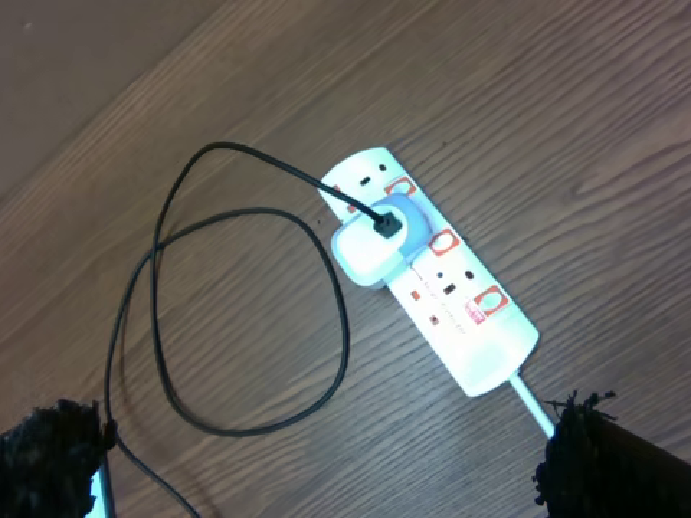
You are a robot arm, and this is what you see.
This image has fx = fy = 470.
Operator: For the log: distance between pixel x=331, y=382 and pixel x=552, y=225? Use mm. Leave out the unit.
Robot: 207
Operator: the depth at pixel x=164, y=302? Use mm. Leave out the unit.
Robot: 441
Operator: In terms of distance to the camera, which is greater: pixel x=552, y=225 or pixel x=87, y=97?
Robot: pixel x=87, y=97
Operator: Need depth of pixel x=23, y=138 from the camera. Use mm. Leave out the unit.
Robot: 496
